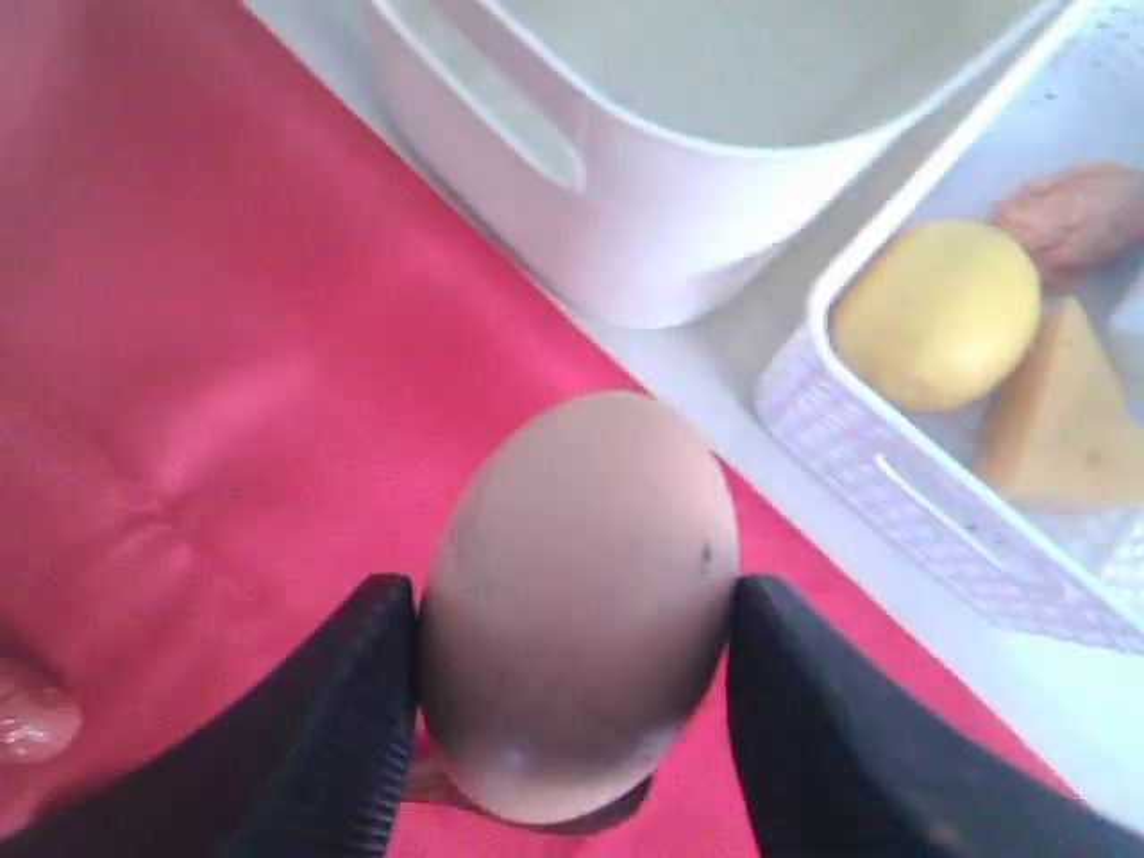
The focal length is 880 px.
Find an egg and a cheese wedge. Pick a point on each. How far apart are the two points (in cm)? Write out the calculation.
Egg: at (578, 603), depth ≈ 10.1 cm
Cheese wedge: at (1059, 445), depth ≈ 27.6 cm
Offset in the image plane ≈ 15.1 cm
Depth offset = 27.6 - 10.1 = 17.5 cm
Distance = sqrt(offset in the image plane^2 + depth offset^2) = sqrt(15.1^2 + 17.5^2) = 23.1 cm
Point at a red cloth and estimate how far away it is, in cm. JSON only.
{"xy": [269, 356], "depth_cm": 29.5}
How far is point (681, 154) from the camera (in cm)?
17.2
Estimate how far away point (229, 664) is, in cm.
27.3
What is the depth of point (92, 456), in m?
0.285
